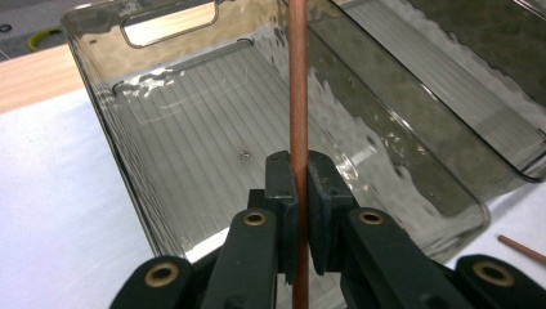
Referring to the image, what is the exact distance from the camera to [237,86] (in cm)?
27.0

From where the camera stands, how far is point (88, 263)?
189 mm

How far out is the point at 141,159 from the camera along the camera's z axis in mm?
226

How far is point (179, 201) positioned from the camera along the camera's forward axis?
0.21m

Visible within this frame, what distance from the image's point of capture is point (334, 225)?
0.249 feet

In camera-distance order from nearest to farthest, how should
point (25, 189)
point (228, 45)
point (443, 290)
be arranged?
point (443, 290), point (25, 189), point (228, 45)

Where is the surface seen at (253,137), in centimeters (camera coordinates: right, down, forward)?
(-1.7, -1.6, 24.4)

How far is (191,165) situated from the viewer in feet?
0.75

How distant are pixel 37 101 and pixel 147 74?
99 millimetres

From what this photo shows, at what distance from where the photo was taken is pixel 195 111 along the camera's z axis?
25.4 cm

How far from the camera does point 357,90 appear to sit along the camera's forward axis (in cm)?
19.1

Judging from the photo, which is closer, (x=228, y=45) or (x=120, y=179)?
(x=120, y=179)

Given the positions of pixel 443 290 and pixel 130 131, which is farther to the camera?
pixel 130 131

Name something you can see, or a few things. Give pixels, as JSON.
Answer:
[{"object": "reddish-brown chopstick", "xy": [296, 90]}]

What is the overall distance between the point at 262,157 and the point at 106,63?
159 mm

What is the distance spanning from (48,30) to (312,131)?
4.973ft

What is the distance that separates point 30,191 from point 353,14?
14.38 inches

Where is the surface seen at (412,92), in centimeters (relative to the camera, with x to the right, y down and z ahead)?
(9.7, -4.4, 19.2)
